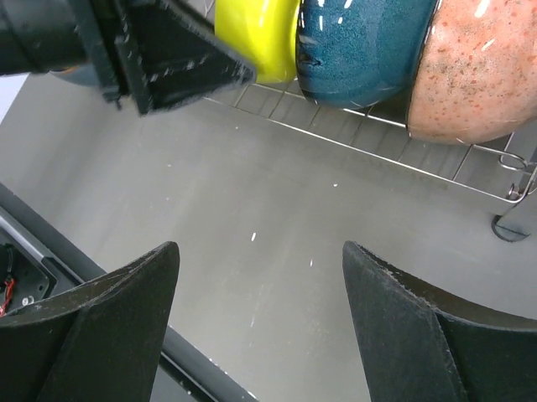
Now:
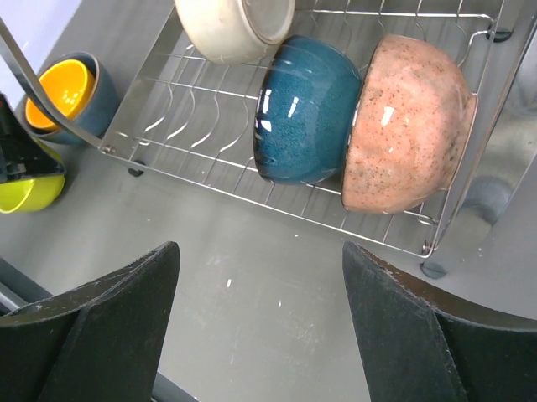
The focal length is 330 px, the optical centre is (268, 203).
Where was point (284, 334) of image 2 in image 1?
[314, 297]
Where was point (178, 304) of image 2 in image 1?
[196, 257]
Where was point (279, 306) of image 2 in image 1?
[310, 266]
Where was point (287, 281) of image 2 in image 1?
[322, 237]
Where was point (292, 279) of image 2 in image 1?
[328, 235]
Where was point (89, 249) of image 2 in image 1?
[107, 194]
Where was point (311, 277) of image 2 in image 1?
[351, 234]
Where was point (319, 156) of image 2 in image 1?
[378, 63]
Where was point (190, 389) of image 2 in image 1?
[204, 349]
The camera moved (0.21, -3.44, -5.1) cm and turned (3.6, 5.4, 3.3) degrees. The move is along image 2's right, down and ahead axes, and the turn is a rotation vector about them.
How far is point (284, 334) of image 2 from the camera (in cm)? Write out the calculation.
In image 1: (314, 297)
Lens distortion: small
With the camera's turn undone = (314, 297) rotated by (-3.6, -5.4, -3.3) degrees = (289, 317)
Parallax in y = 317 − 334 = -17 px
Pixels from centre = 317 − 203 = 114 px
Depth = (focal length × move down − pixels from centre × move ahead) / parallax = (330 × (-3.44) − 114 × (-5.1)) / (-17) = (-1135.2 − (-581.4)) / (-17) = -553.8 / (-17) = 32.6 cm
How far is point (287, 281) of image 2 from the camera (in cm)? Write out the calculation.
In image 1: (322, 237)
Lens distortion: small
With the camera's turn undone = (322, 237) rotated by (-3.6, -5.4, -3.3) degrees = (293, 255)
Parallax in y = 255 − 281 = -26 px
Pixels from centre = 255 − 203 = 52 px
Depth = (focal length × move down − pixels from centre × move ahead) / parallax = (330 × (-3.44) − 52 × (-5.1)) / (-26) = (-1135.2 − (-265.2)) / (-26) = -870 / (-26) = 33.5 cm
